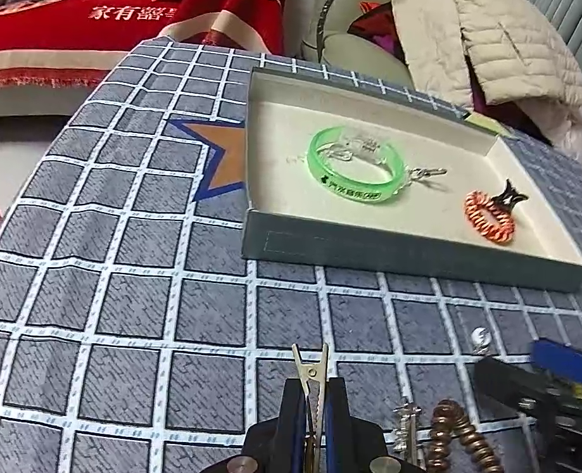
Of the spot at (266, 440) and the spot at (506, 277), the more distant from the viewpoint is the spot at (506, 277).
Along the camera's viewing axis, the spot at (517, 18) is 67.7 centimeters out.
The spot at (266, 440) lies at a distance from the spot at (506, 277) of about 23.3 centimeters.
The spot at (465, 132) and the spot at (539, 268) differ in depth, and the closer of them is the spot at (539, 268).
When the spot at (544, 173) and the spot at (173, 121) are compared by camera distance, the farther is the spot at (544, 173).
